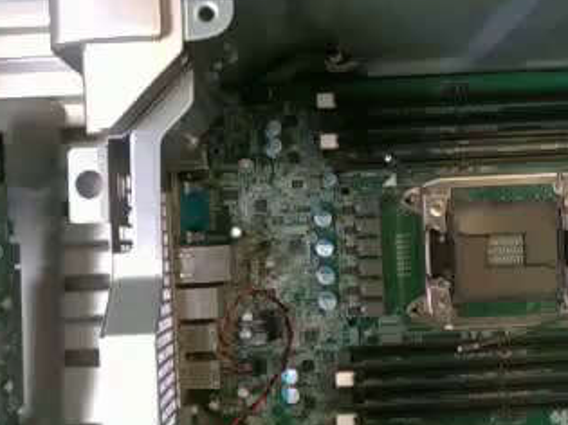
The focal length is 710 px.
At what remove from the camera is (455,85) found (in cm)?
36.5

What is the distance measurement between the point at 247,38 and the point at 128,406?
150mm

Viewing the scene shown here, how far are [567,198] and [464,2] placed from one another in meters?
0.154

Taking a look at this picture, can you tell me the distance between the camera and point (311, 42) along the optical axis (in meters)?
0.297

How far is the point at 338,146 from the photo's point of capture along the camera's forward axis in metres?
0.351

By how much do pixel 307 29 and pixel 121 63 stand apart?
8.5 centimetres

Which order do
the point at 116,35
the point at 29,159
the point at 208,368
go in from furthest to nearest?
1. the point at 29,159
2. the point at 208,368
3. the point at 116,35

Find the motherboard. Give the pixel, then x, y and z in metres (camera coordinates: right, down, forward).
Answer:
(298, 235), at (0.007, 0.012, 0.363)

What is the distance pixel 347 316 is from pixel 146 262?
0.158 meters

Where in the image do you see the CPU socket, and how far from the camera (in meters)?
(502, 249), 0.360 meters

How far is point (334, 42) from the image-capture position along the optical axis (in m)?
0.304

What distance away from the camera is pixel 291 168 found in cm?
36.6

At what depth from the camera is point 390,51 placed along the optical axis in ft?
1.070

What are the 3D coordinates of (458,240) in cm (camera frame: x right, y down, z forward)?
(8.9, 1.4, 36.0)

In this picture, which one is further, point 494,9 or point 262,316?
point 262,316

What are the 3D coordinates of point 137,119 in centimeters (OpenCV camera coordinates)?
(-4.7, -3.0, 22.9)

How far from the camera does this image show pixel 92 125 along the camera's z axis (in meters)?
0.220

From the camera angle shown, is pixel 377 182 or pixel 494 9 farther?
pixel 377 182

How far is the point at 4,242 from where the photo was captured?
1.135ft
